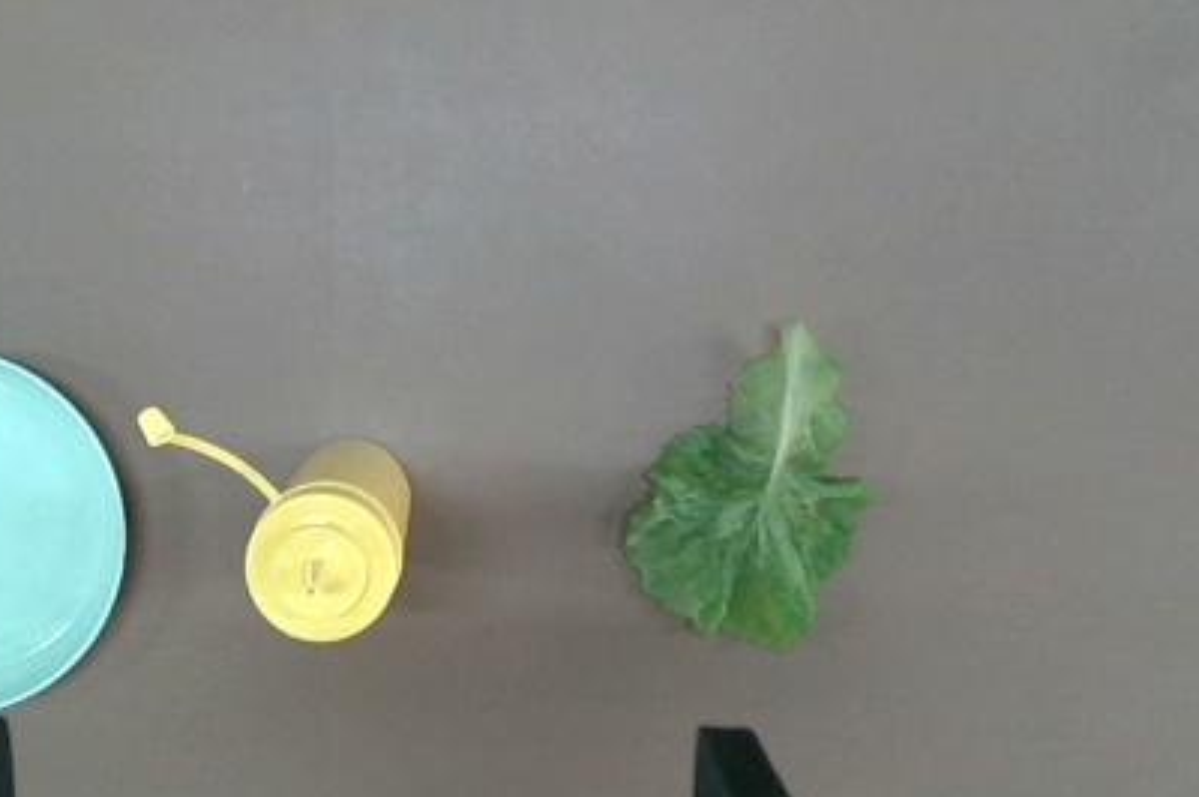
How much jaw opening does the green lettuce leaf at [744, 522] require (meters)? 0.105
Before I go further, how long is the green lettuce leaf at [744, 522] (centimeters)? 15.8
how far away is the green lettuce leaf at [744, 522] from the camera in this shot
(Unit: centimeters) 60.7
